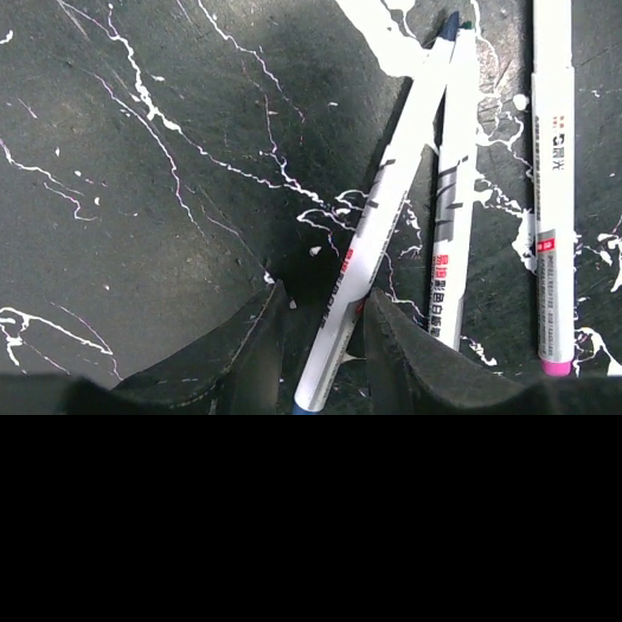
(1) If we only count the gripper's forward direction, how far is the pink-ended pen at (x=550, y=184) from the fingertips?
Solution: 1.1 centimeters
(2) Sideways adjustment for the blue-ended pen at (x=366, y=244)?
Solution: Right: 1.3 centimeters
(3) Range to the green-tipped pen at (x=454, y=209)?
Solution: 12.9 centimeters
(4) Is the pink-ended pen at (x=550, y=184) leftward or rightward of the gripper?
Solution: Right
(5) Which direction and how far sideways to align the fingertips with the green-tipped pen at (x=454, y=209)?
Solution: Right: 3.7 centimeters
